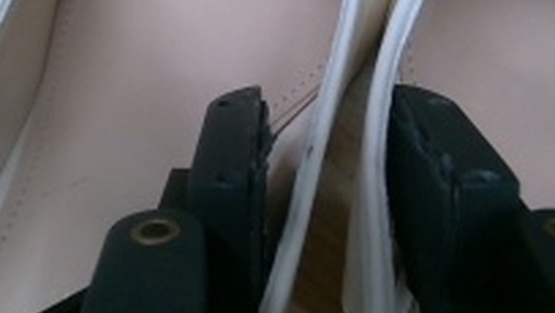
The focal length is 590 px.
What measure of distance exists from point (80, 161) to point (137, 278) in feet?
0.291

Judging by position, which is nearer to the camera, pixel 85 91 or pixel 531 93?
pixel 531 93

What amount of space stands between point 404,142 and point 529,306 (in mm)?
31

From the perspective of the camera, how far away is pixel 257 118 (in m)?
0.089

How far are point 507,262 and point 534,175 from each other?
0.050m

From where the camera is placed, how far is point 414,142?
0.279 feet

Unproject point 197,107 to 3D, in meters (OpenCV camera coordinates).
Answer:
(-0.018, -0.011, 0.133)

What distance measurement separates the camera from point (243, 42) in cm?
12.7

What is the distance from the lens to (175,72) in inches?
5.34

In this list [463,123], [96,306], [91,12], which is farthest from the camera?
[91,12]

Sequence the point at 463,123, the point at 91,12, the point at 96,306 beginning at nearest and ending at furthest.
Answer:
the point at 96,306 < the point at 463,123 < the point at 91,12

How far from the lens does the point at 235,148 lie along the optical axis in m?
0.082

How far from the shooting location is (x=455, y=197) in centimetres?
7.4

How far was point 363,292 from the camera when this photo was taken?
3.38 inches

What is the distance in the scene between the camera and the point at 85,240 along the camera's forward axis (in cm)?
14.3

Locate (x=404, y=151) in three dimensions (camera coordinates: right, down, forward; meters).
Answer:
(0.019, -0.001, 0.088)

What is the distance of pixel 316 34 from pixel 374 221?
0.156ft

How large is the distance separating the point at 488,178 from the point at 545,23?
0.058 metres

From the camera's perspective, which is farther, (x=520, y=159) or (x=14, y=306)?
(x=14, y=306)

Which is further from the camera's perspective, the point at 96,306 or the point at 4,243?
the point at 4,243

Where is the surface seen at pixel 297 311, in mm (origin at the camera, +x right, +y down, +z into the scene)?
(5, 36, 143)

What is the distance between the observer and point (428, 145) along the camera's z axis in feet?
0.269
